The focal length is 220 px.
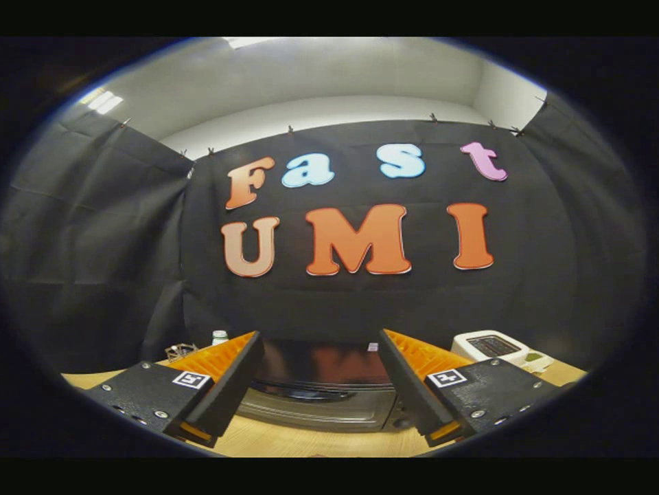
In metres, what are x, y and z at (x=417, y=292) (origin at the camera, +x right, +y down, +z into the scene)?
(0.313, 0.181, 0.745)

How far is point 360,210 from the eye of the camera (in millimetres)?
840

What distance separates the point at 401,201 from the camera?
0.802 meters

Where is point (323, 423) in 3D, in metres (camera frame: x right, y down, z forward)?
(-0.006, 0.332, 0.261)

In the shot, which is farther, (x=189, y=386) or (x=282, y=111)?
(x=282, y=111)

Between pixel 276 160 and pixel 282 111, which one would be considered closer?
pixel 276 160

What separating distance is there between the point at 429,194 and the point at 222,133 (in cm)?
184.2

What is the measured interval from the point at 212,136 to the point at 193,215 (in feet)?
3.800

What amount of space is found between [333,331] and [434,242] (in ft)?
1.769

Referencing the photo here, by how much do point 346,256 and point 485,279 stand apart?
547 mm

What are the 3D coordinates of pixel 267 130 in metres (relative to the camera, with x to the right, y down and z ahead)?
(-0.480, -1.063, 1.508)

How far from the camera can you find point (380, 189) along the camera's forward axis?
0.829 meters

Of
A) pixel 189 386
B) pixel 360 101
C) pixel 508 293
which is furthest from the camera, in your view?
pixel 360 101

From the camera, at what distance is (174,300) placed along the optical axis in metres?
1.003

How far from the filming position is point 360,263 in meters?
0.814

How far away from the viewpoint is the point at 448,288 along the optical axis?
71.4cm

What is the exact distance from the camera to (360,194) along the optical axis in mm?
849

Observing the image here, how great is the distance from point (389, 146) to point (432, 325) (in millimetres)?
837

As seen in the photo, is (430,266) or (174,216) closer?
(430,266)

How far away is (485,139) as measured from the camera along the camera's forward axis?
717 mm

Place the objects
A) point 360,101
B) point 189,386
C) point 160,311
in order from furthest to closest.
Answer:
point 360,101 > point 160,311 > point 189,386

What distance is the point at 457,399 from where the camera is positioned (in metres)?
0.051

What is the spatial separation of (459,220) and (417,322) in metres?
0.458
